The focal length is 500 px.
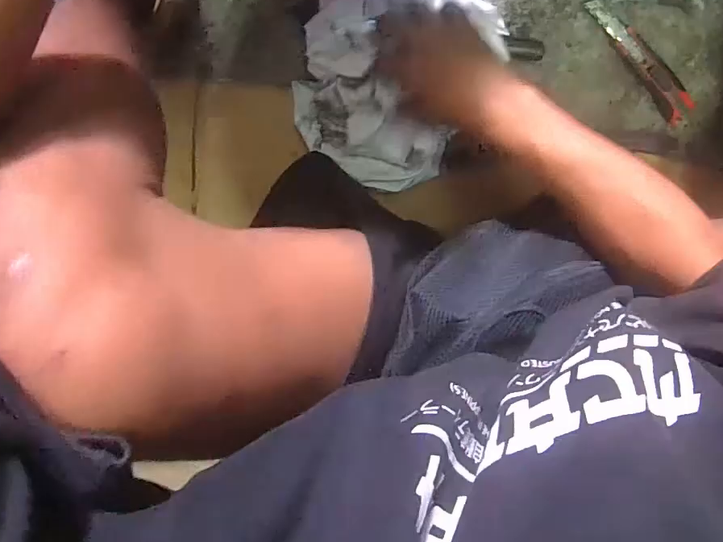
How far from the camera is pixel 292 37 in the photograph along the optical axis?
18.03 inches

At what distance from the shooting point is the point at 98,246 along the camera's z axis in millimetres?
157

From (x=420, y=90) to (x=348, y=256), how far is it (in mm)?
170

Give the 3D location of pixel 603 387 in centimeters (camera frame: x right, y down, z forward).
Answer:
(10.9, 5.6, 20.4)

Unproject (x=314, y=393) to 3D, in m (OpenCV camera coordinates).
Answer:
(-0.024, 0.064, 0.254)

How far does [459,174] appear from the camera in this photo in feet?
1.94

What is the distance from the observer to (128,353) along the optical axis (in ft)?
0.49

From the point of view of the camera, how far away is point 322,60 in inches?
17.49

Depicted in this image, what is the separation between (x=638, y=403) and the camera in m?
0.19

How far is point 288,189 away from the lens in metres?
0.45

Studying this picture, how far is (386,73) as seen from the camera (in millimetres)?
424

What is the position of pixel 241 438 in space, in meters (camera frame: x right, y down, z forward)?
(-0.053, 0.076, 0.209)

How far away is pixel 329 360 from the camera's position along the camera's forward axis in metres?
0.27
